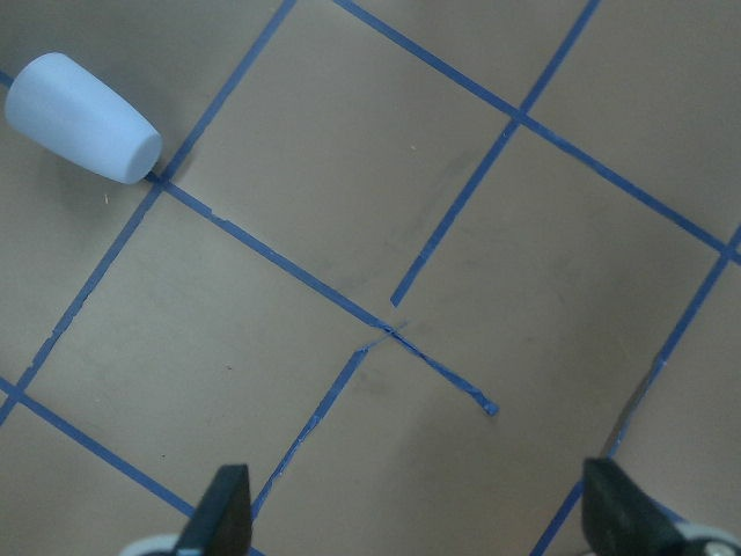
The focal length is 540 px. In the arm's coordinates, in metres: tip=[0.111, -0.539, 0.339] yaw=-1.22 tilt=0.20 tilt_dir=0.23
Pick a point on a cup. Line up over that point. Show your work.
Cup: pixel (60, 104)
Spot straight below the gripper: (382, 379)
Offset right in the image: about -0.259 m
Offset up in the image: about 0.233 m
Image right, in the arm's axes = (cos(yaw), sin(yaw)) = (cos(-1.22), sin(-1.22)) = (0.344, -0.939)
Image up, in the arm's axes = (-sin(yaw), cos(yaw)) = (0.939, 0.344)
Move = offset right * image right + offset up * image up = -0.259 * (0.344, -0.939) + 0.233 * (0.939, 0.344) = (0.130, 0.323) m
New position = tip + move = (0.111, -0.539) + (0.130, 0.323) = (0.241, -0.216) m
Distance to move = sqrt(0.130^2 + 0.323^2) = 0.348 m
Lined up already (within 0.02 m)? 0.348 >= 0.02, so no
